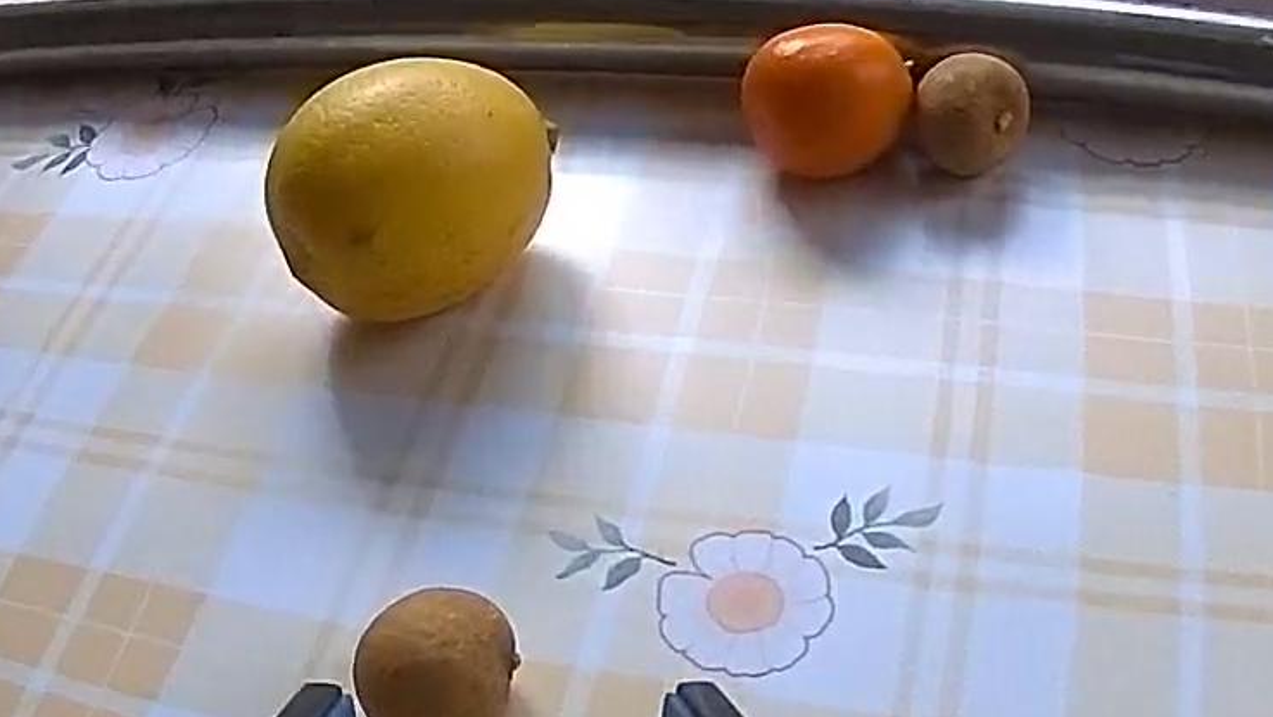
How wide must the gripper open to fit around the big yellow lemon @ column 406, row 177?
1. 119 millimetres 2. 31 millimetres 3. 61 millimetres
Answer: 3
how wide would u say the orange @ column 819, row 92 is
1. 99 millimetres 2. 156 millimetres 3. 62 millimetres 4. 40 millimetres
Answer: 4
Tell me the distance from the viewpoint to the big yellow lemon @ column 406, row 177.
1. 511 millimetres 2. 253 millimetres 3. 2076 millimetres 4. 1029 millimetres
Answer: 2
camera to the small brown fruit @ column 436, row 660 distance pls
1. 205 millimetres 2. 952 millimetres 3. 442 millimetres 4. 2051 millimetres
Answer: 1
